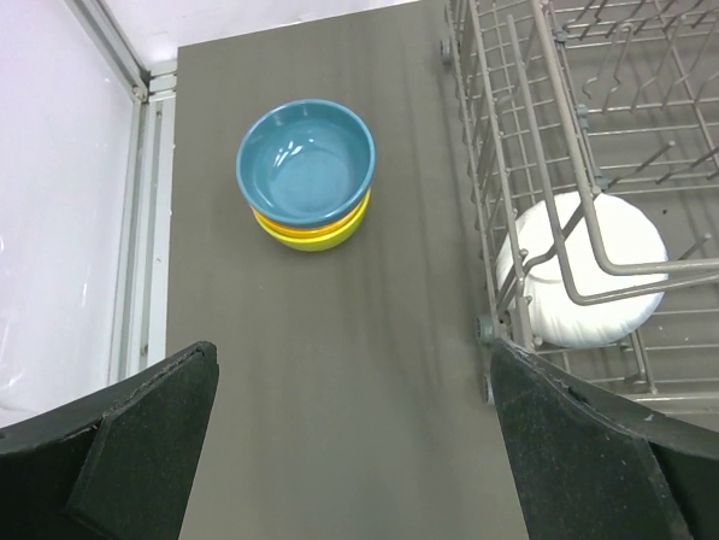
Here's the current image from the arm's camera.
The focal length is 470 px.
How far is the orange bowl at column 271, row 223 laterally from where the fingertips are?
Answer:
left: 0.067m
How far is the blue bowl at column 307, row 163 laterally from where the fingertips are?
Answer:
left: 0.041m
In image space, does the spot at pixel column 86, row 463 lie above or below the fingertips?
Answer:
below
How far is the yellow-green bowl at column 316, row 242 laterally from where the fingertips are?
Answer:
left: 0.031m
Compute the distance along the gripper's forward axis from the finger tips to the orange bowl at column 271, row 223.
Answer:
0.215m
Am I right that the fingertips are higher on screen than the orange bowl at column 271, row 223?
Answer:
no
